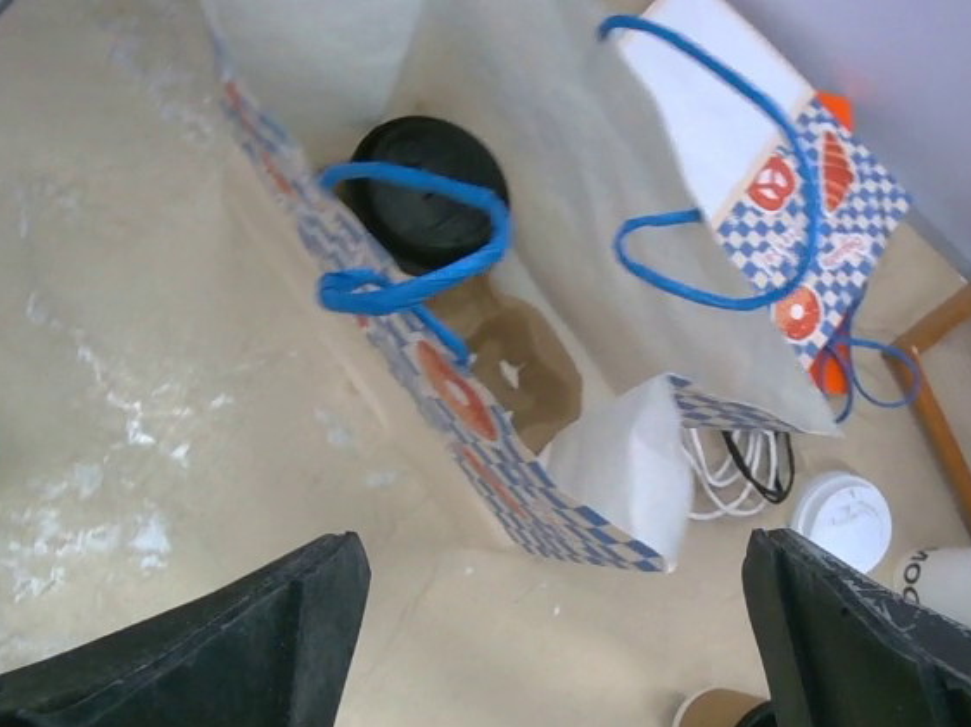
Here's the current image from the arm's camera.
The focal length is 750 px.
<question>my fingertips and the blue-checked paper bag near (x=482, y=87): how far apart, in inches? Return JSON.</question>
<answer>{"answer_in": 12.4}</answer>
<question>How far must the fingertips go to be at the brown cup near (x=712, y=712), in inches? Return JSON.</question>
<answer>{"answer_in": 15.2}</answer>
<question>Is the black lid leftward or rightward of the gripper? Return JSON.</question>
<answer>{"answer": "left"}</answer>
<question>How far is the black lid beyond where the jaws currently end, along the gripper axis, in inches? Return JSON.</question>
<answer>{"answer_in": 10.2}</answer>
